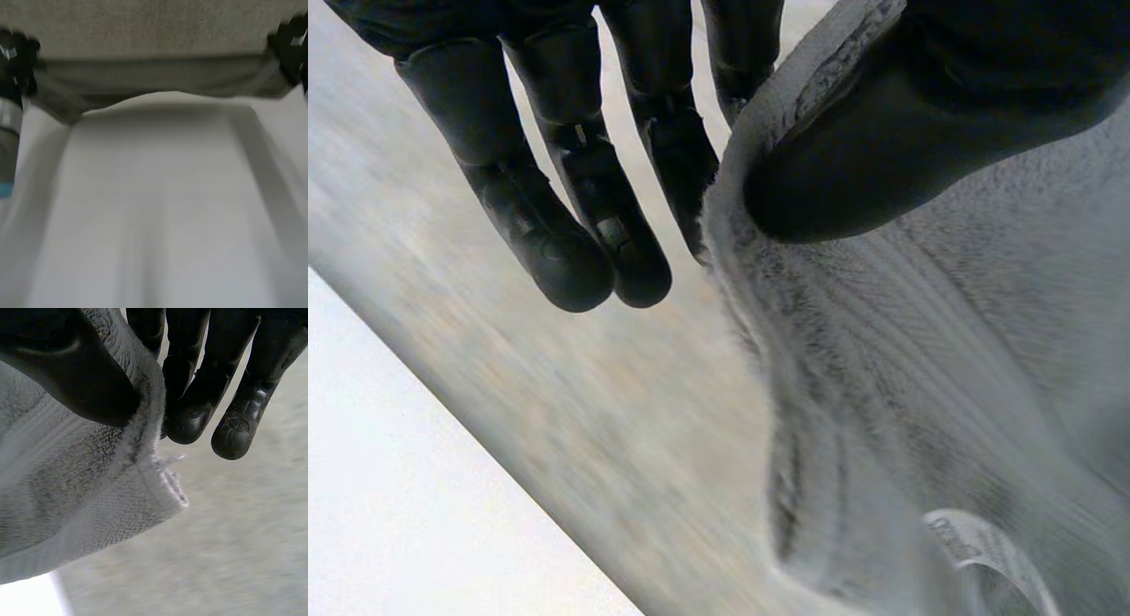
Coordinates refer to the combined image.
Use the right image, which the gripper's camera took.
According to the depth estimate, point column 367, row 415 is 57 centimetres from the camera.
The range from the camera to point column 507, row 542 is 54 centimetres.
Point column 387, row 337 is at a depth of 62 centimetres.
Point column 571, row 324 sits 60 centimetres from the camera.
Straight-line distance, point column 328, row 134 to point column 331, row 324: 26 centimetres.
